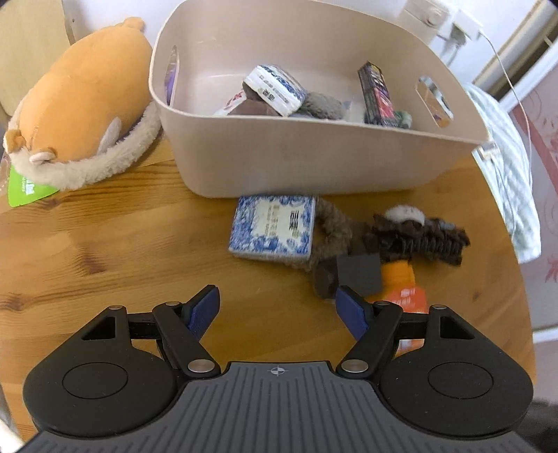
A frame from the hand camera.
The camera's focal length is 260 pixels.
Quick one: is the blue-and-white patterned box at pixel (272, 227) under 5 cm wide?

nope

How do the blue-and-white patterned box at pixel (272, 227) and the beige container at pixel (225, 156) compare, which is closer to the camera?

Closer: the beige container

